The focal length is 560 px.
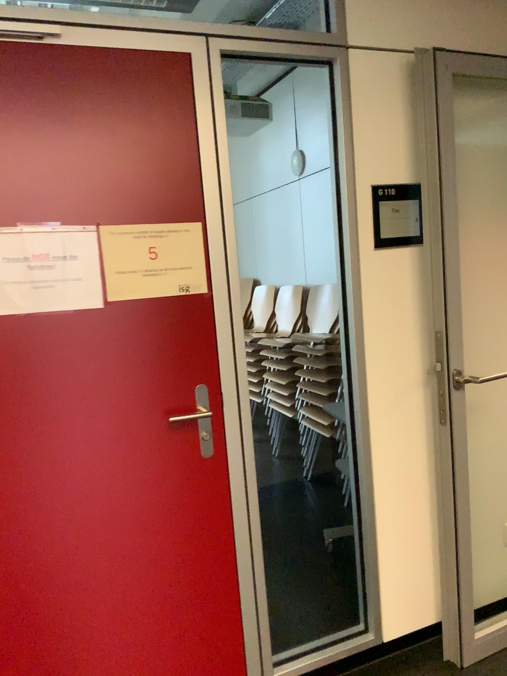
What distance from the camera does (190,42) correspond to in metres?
1.61

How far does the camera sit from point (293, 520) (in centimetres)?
324

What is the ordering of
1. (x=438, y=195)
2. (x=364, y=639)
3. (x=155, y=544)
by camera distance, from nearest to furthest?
1. (x=155, y=544)
2. (x=438, y=195)
3. (x=364, y=639)

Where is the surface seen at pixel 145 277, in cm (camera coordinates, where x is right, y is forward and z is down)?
(-31, 161, -15)

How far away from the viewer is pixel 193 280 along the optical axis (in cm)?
166

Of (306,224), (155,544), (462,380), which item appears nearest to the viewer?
(155,544)

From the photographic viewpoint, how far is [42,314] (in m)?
1.51

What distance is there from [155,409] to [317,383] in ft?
6.50

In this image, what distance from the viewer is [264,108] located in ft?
13.0

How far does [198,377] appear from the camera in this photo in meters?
1.70

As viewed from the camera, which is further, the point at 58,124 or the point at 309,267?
the point at 309,267

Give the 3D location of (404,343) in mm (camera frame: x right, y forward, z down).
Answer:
(537, 1987, 45)

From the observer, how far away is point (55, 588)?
5.16 feet

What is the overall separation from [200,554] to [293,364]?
6.69 ft

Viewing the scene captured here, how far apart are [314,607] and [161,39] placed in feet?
7.28

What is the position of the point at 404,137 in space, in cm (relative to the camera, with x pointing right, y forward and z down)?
(51, 188, -65)

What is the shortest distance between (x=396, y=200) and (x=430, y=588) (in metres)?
1.44

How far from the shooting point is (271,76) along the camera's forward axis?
4.24 metres

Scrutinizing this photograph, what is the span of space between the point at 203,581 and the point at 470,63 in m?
1.86

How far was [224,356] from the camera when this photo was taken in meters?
1.73

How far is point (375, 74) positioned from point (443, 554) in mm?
1686

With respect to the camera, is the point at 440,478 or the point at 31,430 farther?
the point at 440,478

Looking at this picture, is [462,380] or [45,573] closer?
[45,573]
